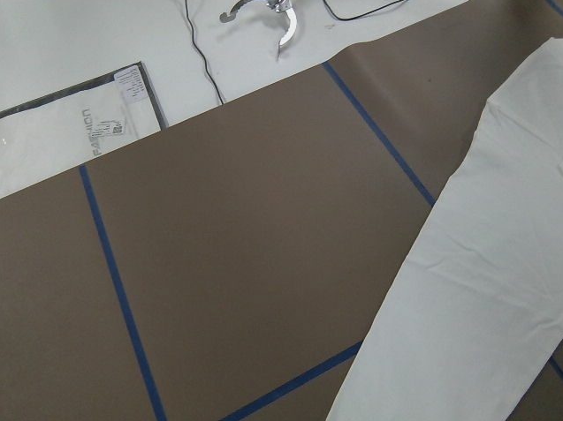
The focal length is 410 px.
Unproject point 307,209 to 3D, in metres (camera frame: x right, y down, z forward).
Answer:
(0.034, -0.001, 0.541)

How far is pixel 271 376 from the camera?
1.478 feet

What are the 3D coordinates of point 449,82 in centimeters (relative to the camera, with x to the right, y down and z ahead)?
(25.6, -19.5, 62.6)

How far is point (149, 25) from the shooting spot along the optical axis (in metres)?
0.87

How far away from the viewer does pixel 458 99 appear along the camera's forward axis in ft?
2.00

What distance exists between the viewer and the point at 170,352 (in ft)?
1.53

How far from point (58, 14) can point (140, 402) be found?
0.86 m

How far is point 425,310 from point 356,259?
9.7 centimetres

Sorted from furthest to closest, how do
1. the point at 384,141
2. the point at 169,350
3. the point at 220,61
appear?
the point at 220,61, the point at 384,141, the point at 169,350

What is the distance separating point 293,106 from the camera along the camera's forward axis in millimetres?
622

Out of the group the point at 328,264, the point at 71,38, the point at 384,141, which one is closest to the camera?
the point at 328,264

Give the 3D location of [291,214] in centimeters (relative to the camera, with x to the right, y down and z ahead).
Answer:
(1.3, 0.5, 54.0)

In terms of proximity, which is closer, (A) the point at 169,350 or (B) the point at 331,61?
(A) the point at 169,350

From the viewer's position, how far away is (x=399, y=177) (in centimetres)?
55.5

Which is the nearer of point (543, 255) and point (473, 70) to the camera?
point (543, 255)

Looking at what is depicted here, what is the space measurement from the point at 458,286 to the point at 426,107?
27.2cm

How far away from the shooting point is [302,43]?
827 millimetres

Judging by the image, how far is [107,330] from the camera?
1.586ft

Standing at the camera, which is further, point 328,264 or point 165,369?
point 328,264

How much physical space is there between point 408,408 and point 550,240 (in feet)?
0.89

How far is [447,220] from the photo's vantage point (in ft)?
1.71

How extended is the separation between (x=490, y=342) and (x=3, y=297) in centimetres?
57.9

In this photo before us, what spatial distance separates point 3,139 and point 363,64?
66.1 centimetres
